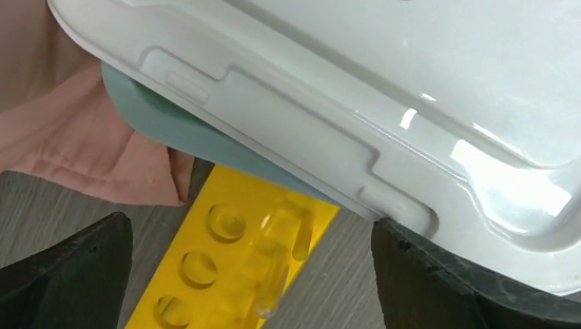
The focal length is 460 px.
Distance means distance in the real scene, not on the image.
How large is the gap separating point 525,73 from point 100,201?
298 mm

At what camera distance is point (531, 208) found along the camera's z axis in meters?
0.15

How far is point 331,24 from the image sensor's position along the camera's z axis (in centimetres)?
13.9

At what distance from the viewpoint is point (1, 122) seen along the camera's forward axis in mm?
221

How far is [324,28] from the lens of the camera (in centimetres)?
13.9

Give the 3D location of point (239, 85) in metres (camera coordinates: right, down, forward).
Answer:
(-0.016, -0.024, 0.141)

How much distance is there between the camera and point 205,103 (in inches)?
5.64

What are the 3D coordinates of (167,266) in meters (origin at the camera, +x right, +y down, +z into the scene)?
(-0.067, 0.055, 0.241)

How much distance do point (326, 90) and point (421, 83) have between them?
0.03m

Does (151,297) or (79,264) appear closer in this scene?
(79,264)

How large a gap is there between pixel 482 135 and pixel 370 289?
8.10 inches

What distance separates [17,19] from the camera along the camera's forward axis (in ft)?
0.41

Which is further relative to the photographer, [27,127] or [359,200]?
[27,127]

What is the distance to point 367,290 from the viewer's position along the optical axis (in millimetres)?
325

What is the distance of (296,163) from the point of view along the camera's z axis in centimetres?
14.4

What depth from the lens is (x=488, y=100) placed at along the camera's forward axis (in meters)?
0.14

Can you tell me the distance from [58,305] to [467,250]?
11.4 centimetres

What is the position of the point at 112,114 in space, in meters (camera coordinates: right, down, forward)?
(-0.124, -0.035, 0.310)

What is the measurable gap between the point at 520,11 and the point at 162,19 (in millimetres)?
105

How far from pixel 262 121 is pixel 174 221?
0.21 m

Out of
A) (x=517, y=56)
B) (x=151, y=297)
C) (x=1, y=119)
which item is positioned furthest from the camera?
(x=151, y=297)

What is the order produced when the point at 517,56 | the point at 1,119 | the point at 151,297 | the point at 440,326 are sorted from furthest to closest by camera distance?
the point at 151,297 → the point at 1,119 → the point at 517,56 → the point at 440,326

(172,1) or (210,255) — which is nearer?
(172,1)
